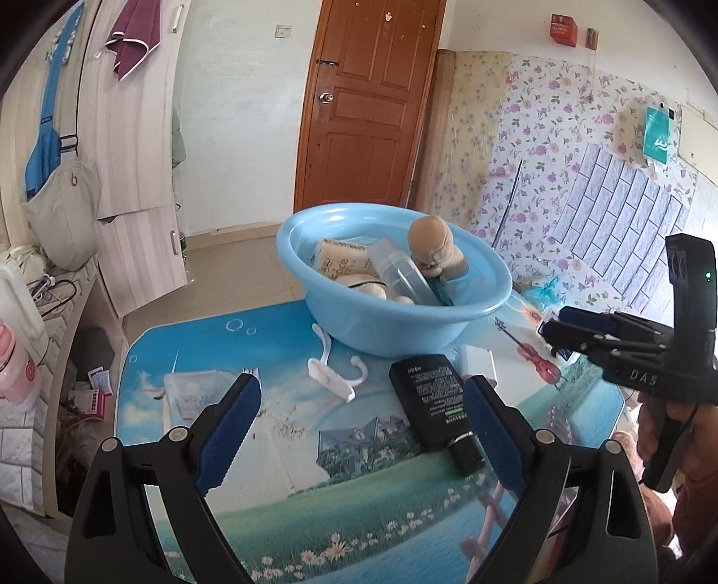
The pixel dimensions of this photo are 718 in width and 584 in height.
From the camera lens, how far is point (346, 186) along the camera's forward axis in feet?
5.599

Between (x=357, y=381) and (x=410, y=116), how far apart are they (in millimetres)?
1928

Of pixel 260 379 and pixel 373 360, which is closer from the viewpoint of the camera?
pixel 260 379

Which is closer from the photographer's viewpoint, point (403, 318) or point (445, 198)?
point (403, 318)

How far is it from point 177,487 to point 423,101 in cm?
212.2

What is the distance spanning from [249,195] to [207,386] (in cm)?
151.4

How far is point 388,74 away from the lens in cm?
130.0

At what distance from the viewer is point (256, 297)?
3.794ft

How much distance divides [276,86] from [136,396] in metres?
1.547

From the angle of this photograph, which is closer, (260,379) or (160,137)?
(260,379)

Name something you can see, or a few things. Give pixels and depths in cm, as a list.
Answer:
- beige plush toy [435,247]: 23.7 cm
- white charger block [478,364]: 24.5 cm
- table [287,454]: 17.8 cm
- black tube [433,400]: 20.9 cm
- white plastic hook [330,379]: 22.6 cm
- wooden door [366,103]: 138.9 cm

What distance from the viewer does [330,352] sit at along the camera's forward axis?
268mm

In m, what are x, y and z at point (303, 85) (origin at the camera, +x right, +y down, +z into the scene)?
(-0.316, -1.182, 1.151)

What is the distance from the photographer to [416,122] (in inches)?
64.03

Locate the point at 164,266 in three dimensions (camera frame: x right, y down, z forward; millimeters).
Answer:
(-737, -131, 843)

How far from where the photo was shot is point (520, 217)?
4.360 feet

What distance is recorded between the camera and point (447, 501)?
6.18 inches

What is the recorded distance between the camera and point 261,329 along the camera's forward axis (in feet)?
0.924
